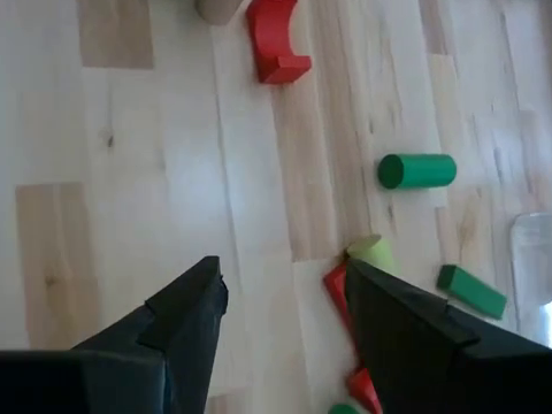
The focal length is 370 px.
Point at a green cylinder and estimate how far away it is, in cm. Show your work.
Pixel: (407, 170)
Opposite edges: (378, 171), (455, 171)
Size in pixels = 455 - 378 = 77 px
Real size ≈ 6.8 cm
Distance = focal length × real size / size in pixels = 370 × 6.8 / 77 = 32.7 cm
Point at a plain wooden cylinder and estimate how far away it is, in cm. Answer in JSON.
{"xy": [215, 17], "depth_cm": 26.8}
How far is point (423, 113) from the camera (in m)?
0.35
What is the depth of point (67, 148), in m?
0.23
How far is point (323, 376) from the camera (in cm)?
28.6
